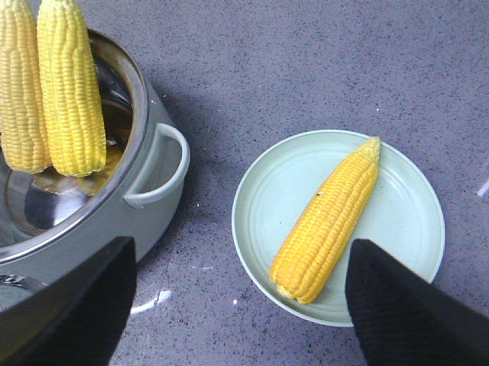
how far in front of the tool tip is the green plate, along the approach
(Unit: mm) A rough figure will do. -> 227 mm in the pointing direction.
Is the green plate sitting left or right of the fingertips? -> The green plate? right.
